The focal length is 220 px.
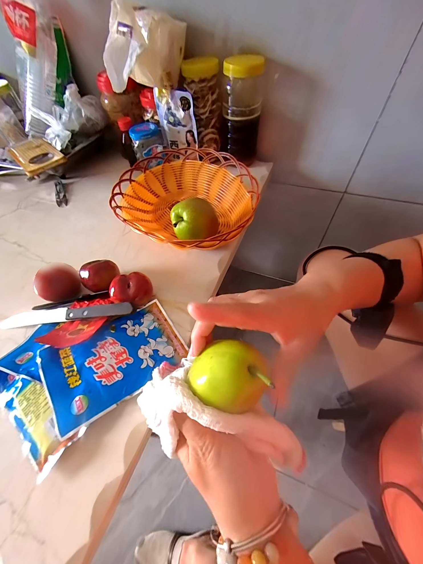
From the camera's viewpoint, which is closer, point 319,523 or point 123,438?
point 123,438

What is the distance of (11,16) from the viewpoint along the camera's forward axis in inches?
16.24

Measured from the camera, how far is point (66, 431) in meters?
0.201

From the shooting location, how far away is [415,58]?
1.098ft

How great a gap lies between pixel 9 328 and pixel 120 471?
0.796 feet

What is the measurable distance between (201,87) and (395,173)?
0.444 metres

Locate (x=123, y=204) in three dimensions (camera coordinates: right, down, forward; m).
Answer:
(-0.153, -0.135, 0.378)

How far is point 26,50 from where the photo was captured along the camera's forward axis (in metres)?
0.425

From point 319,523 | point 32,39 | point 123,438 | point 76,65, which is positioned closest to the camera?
point 123,438

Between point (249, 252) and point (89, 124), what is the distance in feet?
2.003

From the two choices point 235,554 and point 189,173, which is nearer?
point 235,554

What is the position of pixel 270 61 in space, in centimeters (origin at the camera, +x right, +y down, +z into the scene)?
(10.6, -39.6, 39.1)

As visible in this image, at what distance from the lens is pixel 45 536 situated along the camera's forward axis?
0.187 metres

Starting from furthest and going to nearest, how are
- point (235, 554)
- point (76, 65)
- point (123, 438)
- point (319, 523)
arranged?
point (76, 65), point (319, 523), point (123, 438), point (235, 554)

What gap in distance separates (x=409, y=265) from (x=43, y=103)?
749 millimetres

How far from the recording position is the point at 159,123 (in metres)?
0.463

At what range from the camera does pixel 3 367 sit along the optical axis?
24.1 centimetres

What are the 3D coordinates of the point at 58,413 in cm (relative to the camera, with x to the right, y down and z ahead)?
(-14.7, 12.7, 20.9)

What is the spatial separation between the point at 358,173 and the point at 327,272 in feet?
1.315

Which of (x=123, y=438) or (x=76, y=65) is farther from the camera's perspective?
(x=76, y=65)

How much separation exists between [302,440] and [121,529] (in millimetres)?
481

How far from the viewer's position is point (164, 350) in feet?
0.850

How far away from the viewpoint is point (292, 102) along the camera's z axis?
0.435 m
